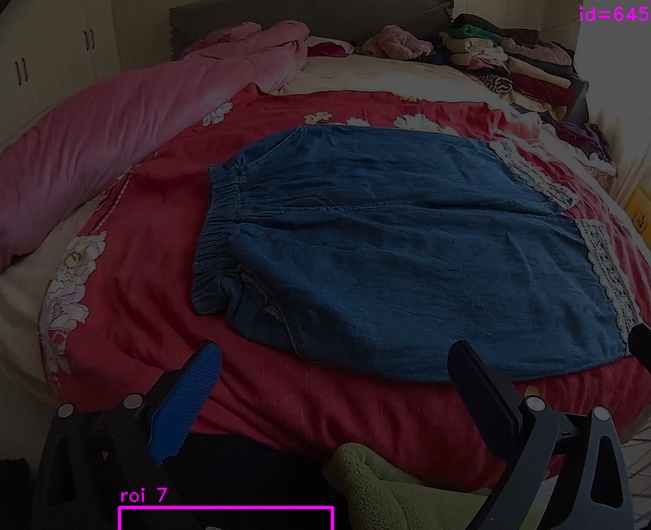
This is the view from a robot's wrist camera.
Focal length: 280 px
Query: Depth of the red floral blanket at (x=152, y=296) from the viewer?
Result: roughly 0.215 meters
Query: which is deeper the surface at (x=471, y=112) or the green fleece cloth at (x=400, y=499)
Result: the surface at (x=471, y=112)
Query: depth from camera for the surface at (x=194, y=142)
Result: roughly 0.387 meters
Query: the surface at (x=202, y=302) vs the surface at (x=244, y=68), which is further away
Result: the surface at (x=244, y=68)
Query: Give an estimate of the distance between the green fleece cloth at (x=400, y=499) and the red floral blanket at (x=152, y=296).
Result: roughly 0.246 meters
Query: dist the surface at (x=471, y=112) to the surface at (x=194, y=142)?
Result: roughly 0.557 meters
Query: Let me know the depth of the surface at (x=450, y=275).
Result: roughly 0.220 meters
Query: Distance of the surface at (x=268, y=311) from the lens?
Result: roughly 0.197 meters
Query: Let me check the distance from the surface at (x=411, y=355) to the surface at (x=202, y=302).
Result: roughly 0.163 meters
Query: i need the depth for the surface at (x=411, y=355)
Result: roughly 0.172 meters
